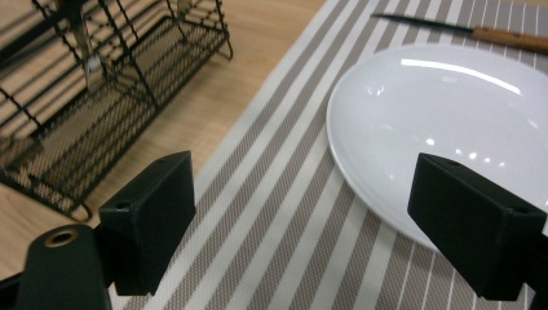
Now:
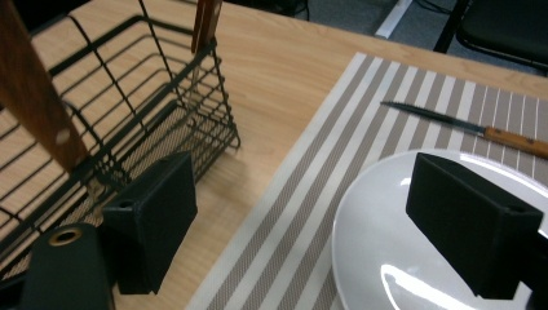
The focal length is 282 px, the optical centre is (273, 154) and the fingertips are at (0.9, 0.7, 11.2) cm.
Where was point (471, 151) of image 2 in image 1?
[461, 44]
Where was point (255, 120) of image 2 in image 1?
[246, 36]
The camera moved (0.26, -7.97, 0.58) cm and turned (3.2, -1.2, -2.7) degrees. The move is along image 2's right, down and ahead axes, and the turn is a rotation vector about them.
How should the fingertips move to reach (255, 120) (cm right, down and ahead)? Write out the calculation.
In image 1: (246, 36)
Lens distortion: small
With the camera's turn undone = (246, 36) rotated by (-3.2, 1.2, 2.7) degrees = (258, 53)
Parallax in y = 53 - 120 = -67 px
Pixels from centre = 53 - 154 = -101 px
Depth = (focal length * move down - pixels from centre * move ahead) / parallax = (282 * (-7.97) - (-101) * 0.58) / (-67) = (-2247.54 - (-58.58)) / (-67) = -2188.96 / (-67) = 32.7 cm
Right of the camera = (x - centre x) * depth / focal length = (255 - 273) * 32.7 / 282 = -2.1 cm
Down from the camera = (y - centre y) * depth / focal length = (120 - 154) * 32.7 / 282 = -3.9 cm
Offset = (right, down, depth) - fingertips = (-2.1, -3.9, 32.7) - (0.9, 0.7, 11.2) = (-3.0, -4.6, 21.5) cm
Between the fingers? no
